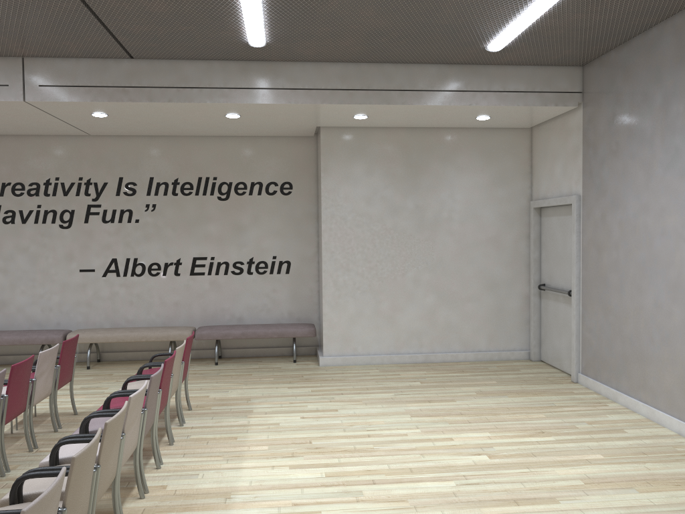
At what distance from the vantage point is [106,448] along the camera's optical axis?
3.44m

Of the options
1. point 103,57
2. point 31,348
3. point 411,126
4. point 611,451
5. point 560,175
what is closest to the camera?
point 611,451

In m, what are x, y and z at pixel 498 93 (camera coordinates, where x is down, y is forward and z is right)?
(-2.03, 7.32, 1.93)

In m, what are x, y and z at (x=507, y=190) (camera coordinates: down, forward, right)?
(-1.01, 8.96, 2.49)

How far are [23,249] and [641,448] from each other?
869 centimetres

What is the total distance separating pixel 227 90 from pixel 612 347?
5.39m

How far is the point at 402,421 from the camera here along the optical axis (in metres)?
6.14

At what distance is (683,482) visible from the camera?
457 cm

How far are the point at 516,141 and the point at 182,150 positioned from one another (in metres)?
5.14

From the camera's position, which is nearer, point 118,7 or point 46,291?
point 118,7

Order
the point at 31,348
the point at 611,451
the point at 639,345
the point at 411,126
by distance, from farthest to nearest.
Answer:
the point at 31,348
the point at 411,126
the point at 639,345
the point at 611,451

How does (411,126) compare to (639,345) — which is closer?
(639,345)

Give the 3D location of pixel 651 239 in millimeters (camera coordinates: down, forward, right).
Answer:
(-180, 6066, 3164)

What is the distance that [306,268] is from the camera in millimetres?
9558

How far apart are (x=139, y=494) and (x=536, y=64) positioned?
638 centimetres

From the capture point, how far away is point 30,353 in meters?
9.20

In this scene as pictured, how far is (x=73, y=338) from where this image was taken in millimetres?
6223

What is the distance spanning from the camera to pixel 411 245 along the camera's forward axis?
8844 mm

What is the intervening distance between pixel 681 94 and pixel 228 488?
5.34 meters

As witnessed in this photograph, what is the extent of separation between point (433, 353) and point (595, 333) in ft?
8.09

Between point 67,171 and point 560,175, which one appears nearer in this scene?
point 560,175

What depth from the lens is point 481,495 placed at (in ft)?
14.4

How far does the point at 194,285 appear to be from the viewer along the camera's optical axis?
9399 millimetres
